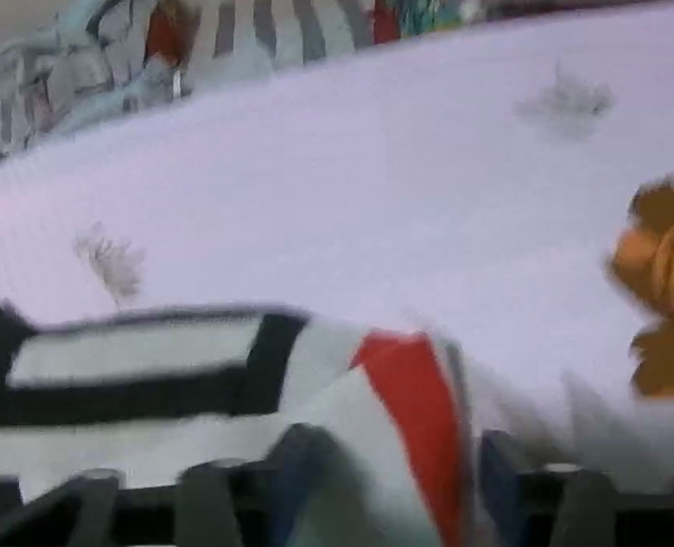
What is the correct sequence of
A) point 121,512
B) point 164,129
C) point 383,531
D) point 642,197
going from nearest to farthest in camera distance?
point 121,512 → point 383,531 → point 642,197 → point 164,129

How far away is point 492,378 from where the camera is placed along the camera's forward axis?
0.564 feet

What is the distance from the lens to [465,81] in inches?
11.70

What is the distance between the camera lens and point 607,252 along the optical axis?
0.195m

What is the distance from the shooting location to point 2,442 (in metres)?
0.190

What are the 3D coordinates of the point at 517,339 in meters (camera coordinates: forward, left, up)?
(0.179, -0.056, -0.021)

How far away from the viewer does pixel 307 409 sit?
0.150 meters

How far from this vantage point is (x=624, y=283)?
0.183 meters

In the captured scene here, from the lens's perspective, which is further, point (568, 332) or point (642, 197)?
point (642, 197)

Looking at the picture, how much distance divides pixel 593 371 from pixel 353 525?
0.087m

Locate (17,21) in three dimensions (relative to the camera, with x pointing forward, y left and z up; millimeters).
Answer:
(1456, 966, 750)

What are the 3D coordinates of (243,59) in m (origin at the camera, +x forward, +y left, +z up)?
(1.146, 0.197, 0.437)

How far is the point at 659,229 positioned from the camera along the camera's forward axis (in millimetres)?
196

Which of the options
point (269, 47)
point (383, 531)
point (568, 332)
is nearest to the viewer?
point (383, 531)

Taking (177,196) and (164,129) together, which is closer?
(177,196)

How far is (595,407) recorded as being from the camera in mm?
155

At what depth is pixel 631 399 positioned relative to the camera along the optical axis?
0.154 meters

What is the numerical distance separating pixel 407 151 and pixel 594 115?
0.091 metres

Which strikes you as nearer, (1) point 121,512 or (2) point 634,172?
(1) point 121,512

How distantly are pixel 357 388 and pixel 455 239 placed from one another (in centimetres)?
8.7

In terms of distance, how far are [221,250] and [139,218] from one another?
0.060 m

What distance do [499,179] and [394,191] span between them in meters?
0.044

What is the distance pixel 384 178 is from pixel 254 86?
0.447 feet
